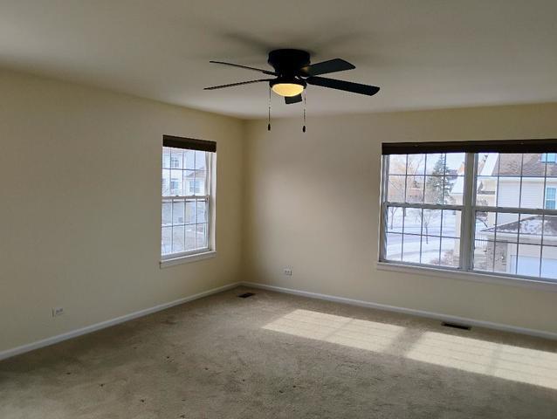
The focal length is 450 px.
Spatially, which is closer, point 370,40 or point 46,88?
point 370,40

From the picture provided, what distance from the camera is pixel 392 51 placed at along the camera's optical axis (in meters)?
2.89

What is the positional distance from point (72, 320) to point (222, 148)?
2.79 metres

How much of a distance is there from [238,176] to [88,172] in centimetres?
241

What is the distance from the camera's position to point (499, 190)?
4.84m

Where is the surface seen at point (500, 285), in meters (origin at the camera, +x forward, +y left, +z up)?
(4.75, -2.32, -0.79)

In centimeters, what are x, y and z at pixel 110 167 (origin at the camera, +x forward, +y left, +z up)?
(451, 167, 42)

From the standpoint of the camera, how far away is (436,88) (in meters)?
3.93

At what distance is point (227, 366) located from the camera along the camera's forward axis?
12.1ft

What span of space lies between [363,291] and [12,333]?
3.69 metres

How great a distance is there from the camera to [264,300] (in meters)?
5.68

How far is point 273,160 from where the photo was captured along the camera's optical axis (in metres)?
6.16

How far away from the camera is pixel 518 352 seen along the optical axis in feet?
13.6

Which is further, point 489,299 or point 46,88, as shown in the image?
point 489,299

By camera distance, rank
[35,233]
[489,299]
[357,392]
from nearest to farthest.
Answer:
[357,392], [35,233], [489,299]

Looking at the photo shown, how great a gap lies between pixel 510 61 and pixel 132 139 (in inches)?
138

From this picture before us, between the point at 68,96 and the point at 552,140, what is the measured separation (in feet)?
15.1

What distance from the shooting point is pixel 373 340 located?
14.3 ft

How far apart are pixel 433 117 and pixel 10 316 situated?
456 centimetres

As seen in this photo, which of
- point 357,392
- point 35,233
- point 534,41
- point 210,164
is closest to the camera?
point 534,41

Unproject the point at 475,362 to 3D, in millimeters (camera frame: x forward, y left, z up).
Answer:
(3873, -1676, -1304)

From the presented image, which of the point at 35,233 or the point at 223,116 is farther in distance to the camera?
the point at 223,116

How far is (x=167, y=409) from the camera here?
117 inches
